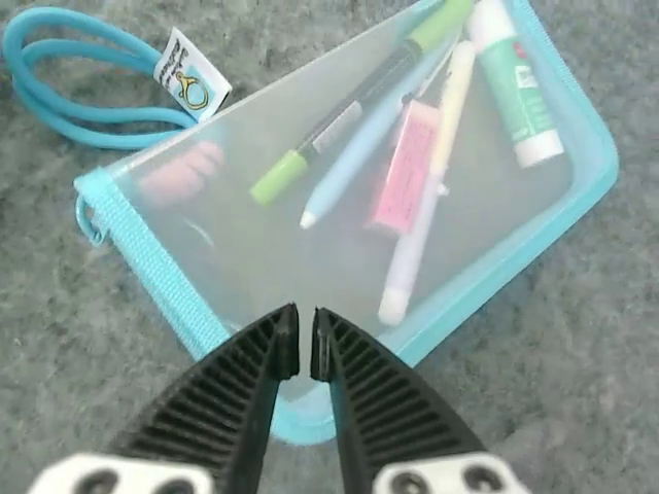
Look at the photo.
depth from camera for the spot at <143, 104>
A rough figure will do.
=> 0.20 meters
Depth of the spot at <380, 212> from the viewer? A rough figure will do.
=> 0.20 meters
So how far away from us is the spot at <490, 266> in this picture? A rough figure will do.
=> 0.22 meters
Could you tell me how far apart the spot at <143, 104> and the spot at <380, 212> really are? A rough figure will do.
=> 0.11 meters
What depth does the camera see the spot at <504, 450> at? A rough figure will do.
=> 0.20 meters
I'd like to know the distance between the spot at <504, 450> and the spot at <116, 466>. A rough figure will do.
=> 0.18 meters
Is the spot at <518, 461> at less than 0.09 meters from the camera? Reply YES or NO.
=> NO
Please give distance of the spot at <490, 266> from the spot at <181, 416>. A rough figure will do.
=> 0.16 meters
